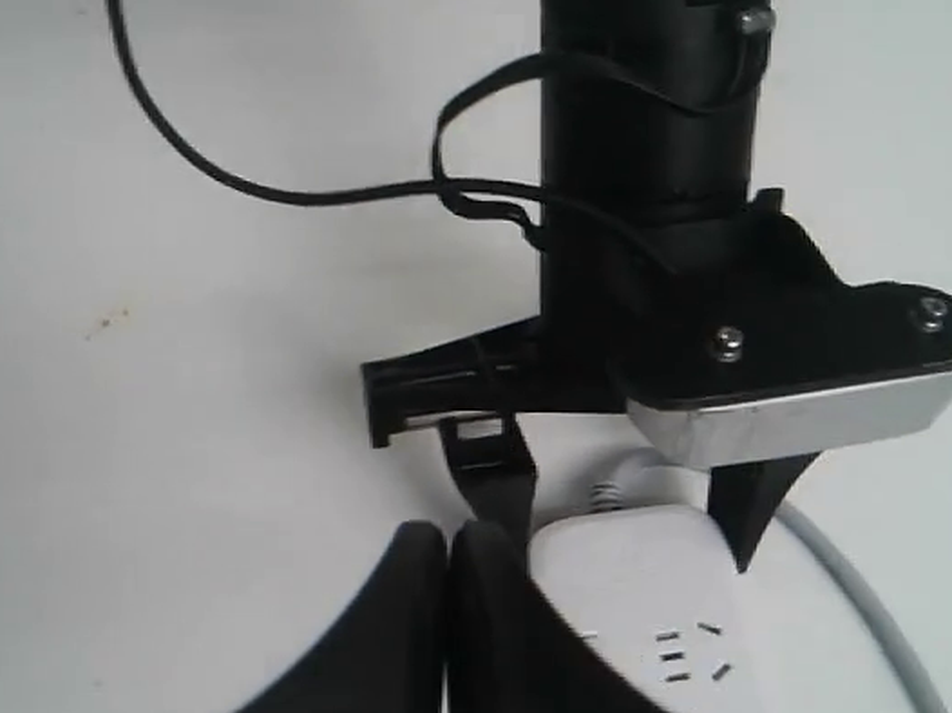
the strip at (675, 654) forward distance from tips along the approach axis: 133 mm
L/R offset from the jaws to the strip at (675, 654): 75 mm right
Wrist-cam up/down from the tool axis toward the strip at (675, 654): Down
